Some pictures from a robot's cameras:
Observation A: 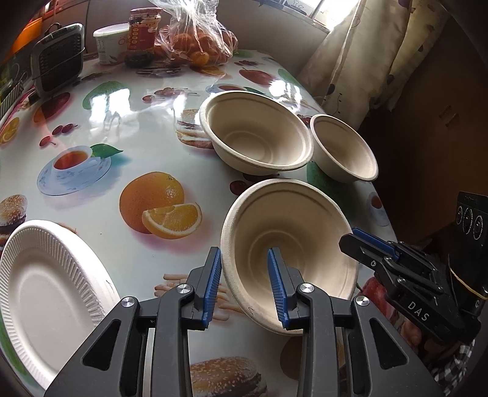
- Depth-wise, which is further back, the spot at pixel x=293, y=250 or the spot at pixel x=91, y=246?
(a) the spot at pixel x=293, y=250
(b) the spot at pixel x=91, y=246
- (a)
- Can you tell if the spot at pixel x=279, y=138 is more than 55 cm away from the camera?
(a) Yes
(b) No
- (b)
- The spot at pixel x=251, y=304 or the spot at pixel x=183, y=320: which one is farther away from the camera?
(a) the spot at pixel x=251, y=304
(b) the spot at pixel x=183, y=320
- (a)
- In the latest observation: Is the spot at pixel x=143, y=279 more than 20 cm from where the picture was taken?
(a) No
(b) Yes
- (a)
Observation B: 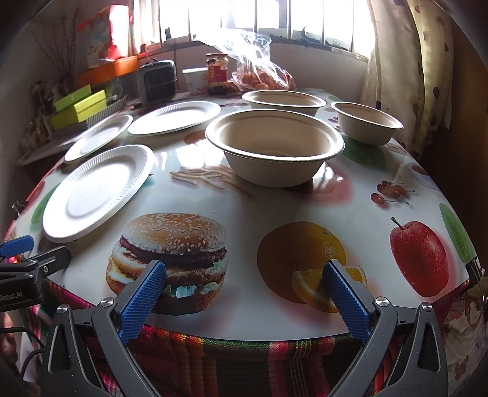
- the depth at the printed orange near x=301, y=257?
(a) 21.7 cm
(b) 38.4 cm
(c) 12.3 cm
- (c)
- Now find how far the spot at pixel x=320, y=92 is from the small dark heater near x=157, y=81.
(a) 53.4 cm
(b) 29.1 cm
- (a)
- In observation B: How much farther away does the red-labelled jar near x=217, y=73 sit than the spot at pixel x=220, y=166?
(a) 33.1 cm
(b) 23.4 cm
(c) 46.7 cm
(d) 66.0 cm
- (b)
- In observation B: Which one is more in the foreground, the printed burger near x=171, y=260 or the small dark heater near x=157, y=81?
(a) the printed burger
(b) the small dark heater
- (a)
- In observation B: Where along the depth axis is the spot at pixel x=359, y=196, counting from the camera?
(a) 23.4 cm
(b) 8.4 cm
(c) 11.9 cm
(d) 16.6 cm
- (d)
